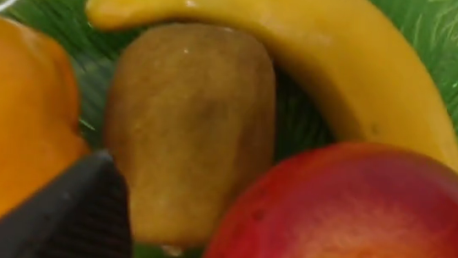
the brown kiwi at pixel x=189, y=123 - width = 4.6 cm
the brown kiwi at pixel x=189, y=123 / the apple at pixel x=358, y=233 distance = 6.5 cm
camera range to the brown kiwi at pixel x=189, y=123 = 20.6 cm
